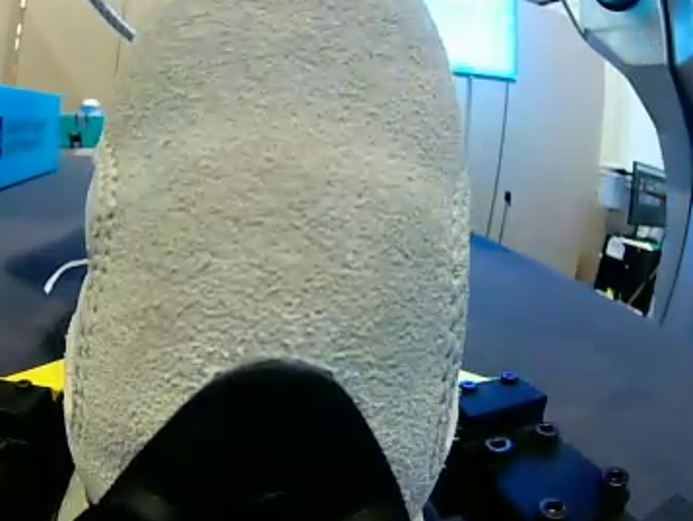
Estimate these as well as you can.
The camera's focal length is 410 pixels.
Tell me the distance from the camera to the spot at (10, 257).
8.6 inches.

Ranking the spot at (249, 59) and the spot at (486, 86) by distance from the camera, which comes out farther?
The spot at (486, 86).

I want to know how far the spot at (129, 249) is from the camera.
2.6 inches.

